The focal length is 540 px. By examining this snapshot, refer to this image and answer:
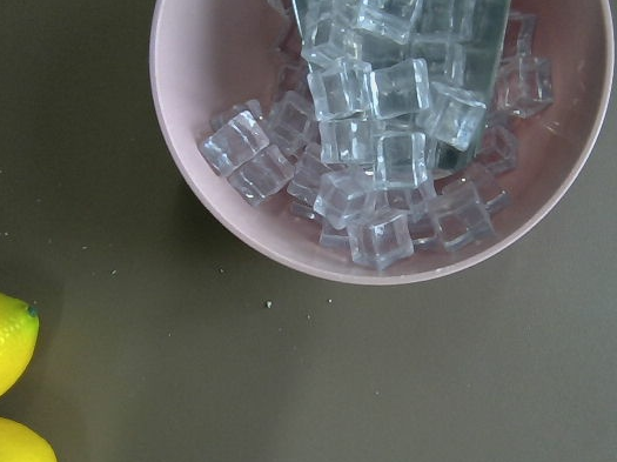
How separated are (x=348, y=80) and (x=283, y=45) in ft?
0.275

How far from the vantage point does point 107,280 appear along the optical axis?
0.348m

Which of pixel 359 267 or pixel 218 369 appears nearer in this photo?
pixel 359 267

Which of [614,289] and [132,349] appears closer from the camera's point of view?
[614,289]

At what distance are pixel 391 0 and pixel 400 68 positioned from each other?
32 mm

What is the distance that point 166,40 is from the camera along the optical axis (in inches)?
9.91

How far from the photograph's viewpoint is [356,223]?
254 mm

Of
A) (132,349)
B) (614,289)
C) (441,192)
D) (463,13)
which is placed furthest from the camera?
(132,349)

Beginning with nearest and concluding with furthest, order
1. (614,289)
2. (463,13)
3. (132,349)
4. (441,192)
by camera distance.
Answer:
(463,13), (441,192), (614,289), (132,349)

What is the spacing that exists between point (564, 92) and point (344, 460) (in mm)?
241

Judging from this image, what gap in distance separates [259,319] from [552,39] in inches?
8.83

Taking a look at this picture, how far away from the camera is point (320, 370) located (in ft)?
1.089

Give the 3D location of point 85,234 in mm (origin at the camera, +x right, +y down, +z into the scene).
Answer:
(-140, 2, 350)

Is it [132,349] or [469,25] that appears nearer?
[469,25]

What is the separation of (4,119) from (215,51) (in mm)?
163

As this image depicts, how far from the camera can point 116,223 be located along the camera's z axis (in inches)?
13.71

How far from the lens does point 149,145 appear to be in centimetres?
34.8

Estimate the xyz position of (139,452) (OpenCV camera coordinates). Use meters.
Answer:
(-0.105, 0.138, 0.342)

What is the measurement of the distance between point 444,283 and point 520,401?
8.3cm

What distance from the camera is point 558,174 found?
234mm

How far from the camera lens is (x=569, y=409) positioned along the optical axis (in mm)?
316

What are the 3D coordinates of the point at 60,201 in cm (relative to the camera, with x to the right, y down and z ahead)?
(-15.6, -1.8, 35.2)

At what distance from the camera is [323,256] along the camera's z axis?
0.263 m
